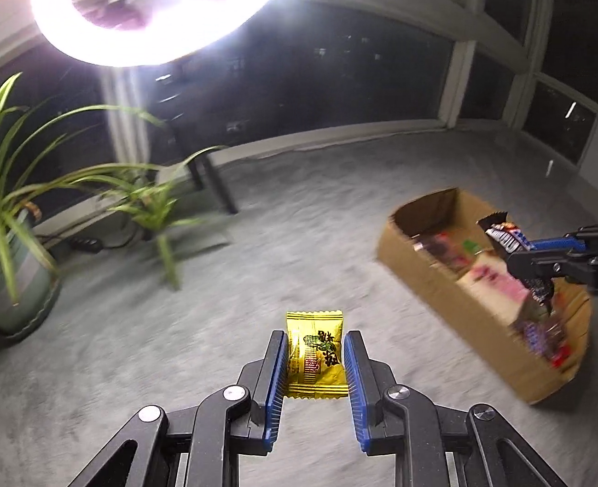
measured depth of the grey carpet near <184, 329>: 9.9 inches.
real distance the bar near <504, 232> to the yellow candy packet near <316, 354>: 6.1 inches.
distance camera to point <341, 128>: 24.2 inches.
camera depth of the box near <437, 278>: 9.6 inches.
closer to camera (point <337, 250> vs the bar near <504, 232>): The bar near <504, 232>.
point-to-point distance the grey carpet near <184, 329>–the box near <437, 278>: 9.8 inches.
closest to lens, the yellow candy packet near <316, 354> or point <134, 349>: The yellow candy packet near <316, 354>.
measured distance point <287, 68> to point <337, 250>: 14.6 inches.
